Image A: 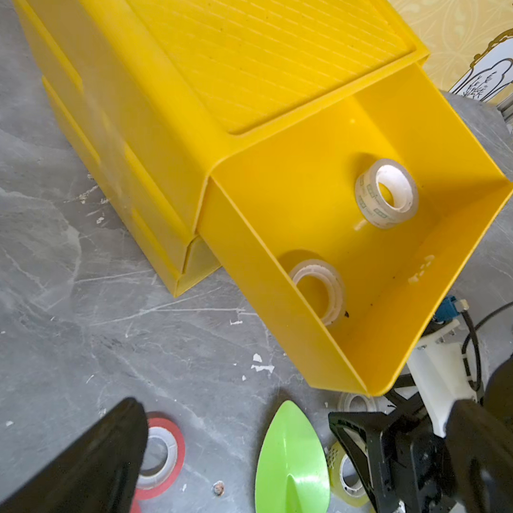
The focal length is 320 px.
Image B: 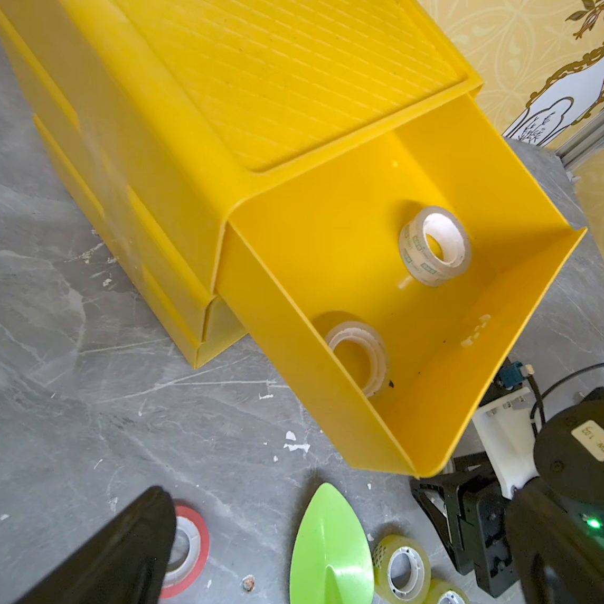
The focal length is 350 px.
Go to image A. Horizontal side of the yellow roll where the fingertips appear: left
